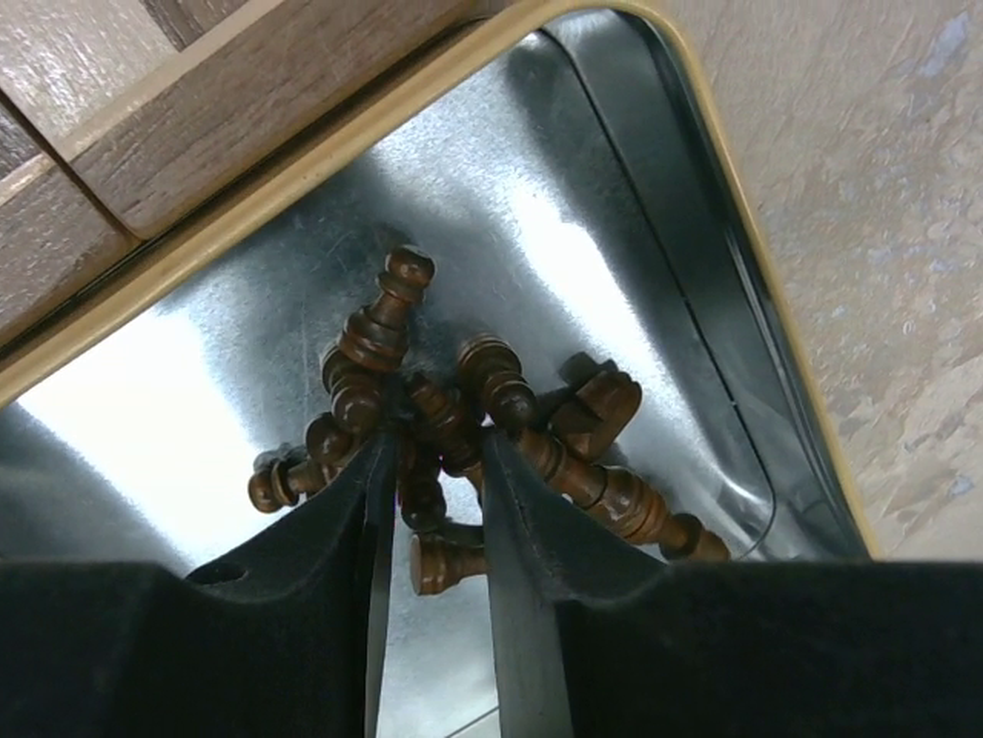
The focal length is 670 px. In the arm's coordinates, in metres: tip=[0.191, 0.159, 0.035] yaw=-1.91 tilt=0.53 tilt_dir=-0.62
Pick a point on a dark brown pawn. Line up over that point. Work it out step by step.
Dark brown pawn: pixel (377, 342)
Where the gripper would land: (431, 427)
Gap right in the picture ≈ -0.012 m
Gap up in the picture ≈ 0.022 m
Picture right, in the arm's axes = (cos(yaw), sin(yaw)) = (cos(-1.91), sin(-1.91)) = (-0.333, -0.943)
Picture up, in the arm's axes = (-sin(yaw), cos(yaw)) = (0.943, -0.333)
Move = gap right × picture right + gap up × picture up = -0.012 × (-0.333, -0.943) + 0.022 × (0.943, -0.333) = (0.025, 0.004) m
Goal = tip + move = (0.191, 0.159) + (0.025, 0.004) = (0.216, 0.163) m
Distance to move = √(0.025² + 0.004²) = 0.025 m
Lined up to begin with (within 0.02 m)? 0.025 ≥ 0.02, so no
